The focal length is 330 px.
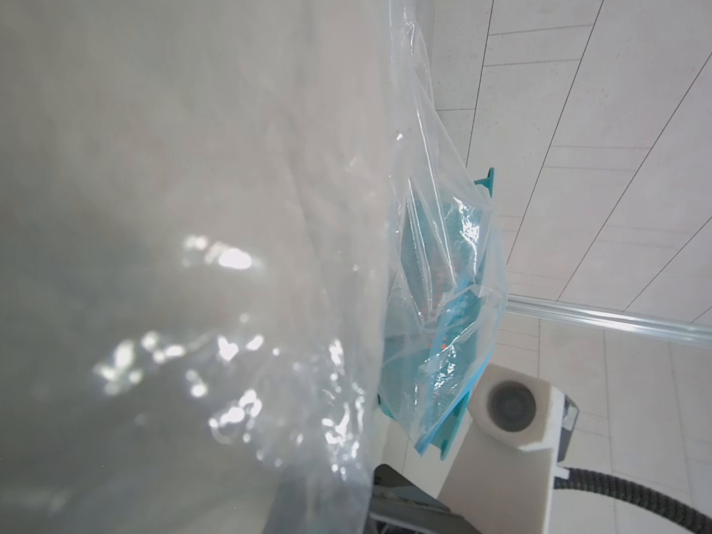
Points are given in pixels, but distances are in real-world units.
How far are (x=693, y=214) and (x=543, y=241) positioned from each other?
20.6 cm

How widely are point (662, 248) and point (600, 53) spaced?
37.2 cm

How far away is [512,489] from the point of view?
14.8 cm

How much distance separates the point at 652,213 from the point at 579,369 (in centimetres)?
33.1

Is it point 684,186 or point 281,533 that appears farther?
point 684,186

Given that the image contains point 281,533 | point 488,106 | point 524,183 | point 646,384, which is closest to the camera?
point 281,533

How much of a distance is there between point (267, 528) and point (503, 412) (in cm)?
13.1

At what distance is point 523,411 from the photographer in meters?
0.160

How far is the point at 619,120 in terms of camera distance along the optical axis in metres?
0.509

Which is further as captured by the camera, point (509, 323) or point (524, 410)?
point (509, 323)

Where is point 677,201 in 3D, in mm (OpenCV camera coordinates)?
(498, -95, 571)

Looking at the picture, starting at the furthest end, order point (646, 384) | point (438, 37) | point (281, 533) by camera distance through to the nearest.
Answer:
point (646, 384)
point (438, 37)
point (281, 533)

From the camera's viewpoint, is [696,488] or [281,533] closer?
[281,533]

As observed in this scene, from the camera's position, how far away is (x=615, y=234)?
2.134ft

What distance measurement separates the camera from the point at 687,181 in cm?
54.4

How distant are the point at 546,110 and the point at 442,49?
0.579ft

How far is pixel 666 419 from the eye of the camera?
0.684m

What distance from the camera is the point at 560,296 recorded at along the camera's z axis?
80.0cm

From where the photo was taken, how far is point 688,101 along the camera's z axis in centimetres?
47.2

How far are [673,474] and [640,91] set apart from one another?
0.617 m

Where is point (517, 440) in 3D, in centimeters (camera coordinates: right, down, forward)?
(7.2, 7.4, 15.3)

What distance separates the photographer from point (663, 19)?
42.2 centimetres

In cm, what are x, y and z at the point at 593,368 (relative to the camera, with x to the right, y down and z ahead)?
(50.8, 20.8, 75.5)
